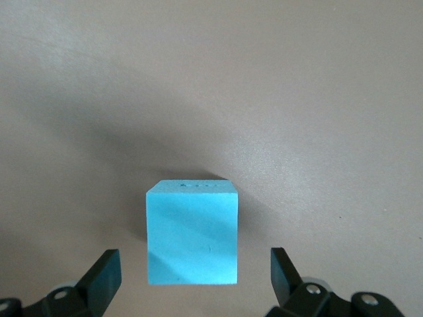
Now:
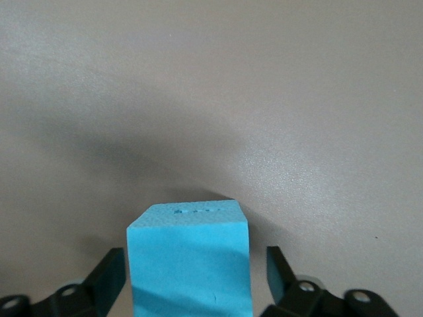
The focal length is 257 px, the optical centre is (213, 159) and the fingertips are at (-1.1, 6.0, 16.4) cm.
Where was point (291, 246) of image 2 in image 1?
[272, 221]
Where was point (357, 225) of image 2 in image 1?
[325, 206]
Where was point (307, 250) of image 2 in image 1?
[284, 224]
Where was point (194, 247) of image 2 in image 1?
[196, 211]
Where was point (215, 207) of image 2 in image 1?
[212, 183]
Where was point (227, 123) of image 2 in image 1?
[226, 117]
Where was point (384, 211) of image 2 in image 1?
[349, 196]
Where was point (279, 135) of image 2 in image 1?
[268, 129]
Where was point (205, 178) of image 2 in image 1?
[205, 161]
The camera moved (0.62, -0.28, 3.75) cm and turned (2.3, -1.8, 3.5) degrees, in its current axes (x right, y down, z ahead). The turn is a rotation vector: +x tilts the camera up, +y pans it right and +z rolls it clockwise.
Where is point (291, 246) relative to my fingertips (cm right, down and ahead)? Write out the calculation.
Same point in image 1: (272, 221)
Lens distortion: small, but the point shifts too little to triangulate reliably
Estimated depth ≈ 17.8 cm
Right of the camera = (x - centre x) × depth / focal length = (291 - 213) × 17.8 / 257 = 5.4 cm
Down from the camera = (y - centre y) × depth / focal length = (246 - 159) × 17.8 / 257 = 6.0 cm
Offset = (right, down, depth) - fingertips = (5.4, 6.0, 17.8) - (-1.1, 6.0, 16.4) = (6.5, 0.0, 1.4) cm
Between the fingers? no
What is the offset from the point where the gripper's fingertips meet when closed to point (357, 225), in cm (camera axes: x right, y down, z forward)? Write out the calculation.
Same point in image 1: (325, 206)
Lens distortion: small
With the camera's turn undone = (325, 206) rotated by (-2.3, 1.8, -3.5) degrees = (339, 210)
Parallax in x = 339 - 357 = -18 px
Pixels from centre = 339 - 213 = 126 px
Depth = (focal length × move right - pixels from centre × move ahead) / parallax = (257 × 0.62 - 126 × 3.75) / (-18) = (159.34 - 472.5) / (-18) = -313.16 / (-18) = 17.4 cm
Right of the camera ≈ 9.9 cm
Down from the camera ≈ 4.5 cm
Offset = (right, down, depth) - fingertips = (9.9, 4.5, 17.4) - (-1.1, 6.0, 16.4) = (11.0, -1.5, 1.0) cm
Between the fingers? no
